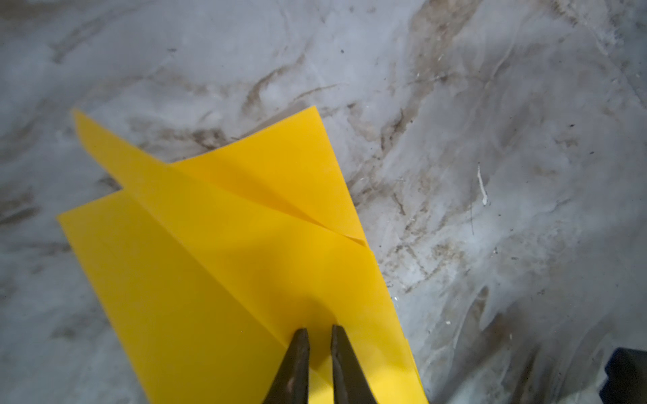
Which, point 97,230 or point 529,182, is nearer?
point 97,230

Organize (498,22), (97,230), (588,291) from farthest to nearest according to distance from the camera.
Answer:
(588,291), (498,22), (97,230)

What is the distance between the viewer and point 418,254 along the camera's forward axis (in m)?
0.106

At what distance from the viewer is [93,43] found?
0.254 ft

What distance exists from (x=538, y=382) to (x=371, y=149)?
0.501ft

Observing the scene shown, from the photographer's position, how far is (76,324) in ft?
0.264

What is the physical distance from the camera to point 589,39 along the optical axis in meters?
0.120

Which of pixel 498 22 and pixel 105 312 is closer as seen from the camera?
pixel 105 312

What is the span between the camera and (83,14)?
7.7 cm

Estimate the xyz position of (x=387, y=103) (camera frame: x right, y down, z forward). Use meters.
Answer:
(0.030, -0.045, 0.100)

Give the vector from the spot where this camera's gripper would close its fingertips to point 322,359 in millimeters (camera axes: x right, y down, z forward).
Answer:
(2, 7, 1)

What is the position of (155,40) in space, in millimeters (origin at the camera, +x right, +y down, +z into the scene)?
(-58, -58, 81)

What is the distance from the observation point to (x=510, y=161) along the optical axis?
11.4 centimetres

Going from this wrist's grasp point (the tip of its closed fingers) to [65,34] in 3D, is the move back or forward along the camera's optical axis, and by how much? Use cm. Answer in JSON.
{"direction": "back", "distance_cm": 1.8}

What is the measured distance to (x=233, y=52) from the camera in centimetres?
8.6

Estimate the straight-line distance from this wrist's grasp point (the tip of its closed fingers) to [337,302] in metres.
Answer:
0.018

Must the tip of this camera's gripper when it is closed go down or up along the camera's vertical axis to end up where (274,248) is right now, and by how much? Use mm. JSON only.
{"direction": "up", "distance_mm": 37}

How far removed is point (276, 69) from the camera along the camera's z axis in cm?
9.0

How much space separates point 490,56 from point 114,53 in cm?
15.7

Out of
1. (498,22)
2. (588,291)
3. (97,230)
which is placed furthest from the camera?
(588,291)

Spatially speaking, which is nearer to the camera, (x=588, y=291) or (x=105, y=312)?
(x=105, y=312)

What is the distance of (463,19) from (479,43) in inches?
0.51

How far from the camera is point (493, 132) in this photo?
111 millimetres

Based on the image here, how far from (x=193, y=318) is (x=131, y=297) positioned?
0.022m

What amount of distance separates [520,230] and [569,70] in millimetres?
82

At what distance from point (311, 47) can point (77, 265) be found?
0.115 metres

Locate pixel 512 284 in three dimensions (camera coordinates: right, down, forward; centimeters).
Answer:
(10.1, 3.5, 11.8)
